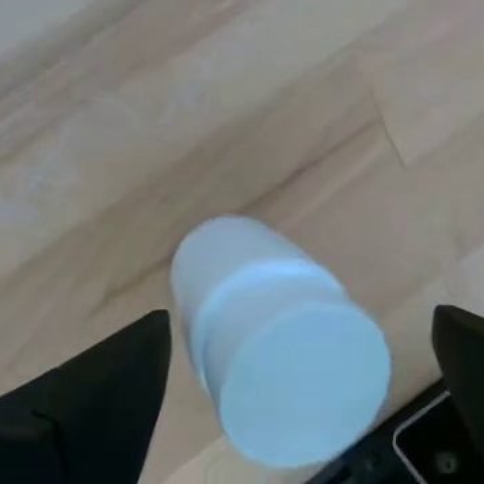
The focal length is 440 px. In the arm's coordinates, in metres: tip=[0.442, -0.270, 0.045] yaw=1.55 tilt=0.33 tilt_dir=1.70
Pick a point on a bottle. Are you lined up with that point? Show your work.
Bottle: pixel (275, 340)
Spot straight below the gripper: (299, 320)
Gap right in the image ≈ -0.015 m
Gap up in the image ≈ 0.011 m (as if seen from straight overhead; perspective puts the point's pixel below the landing spot)
Image right, in the arm's axes = (cos(yaw), sin(yaw)) = (cos(1.55), sin(1.55)) = (0.021, 1.000)
Image up, in the arm's axes = (-sin(yaw), cos(yaw)) = (-1.000, 0.021)
Move = gap right * image right + gap up * image up = -0.015 * (0.021, 1.000) + 0.011 * (-1.000, 0.021) = (-0.011, -0.015) m
New position = tip + move = (0.442, -0.270) + (-0.011, -0.015) = (0.431, -0.285) m
Distance to move = sqrt((-0.011)^2 + (-0.015)^2) = 0.019 m
Lined up (within 0.02 m)? 0.019 < 0.02, so yes
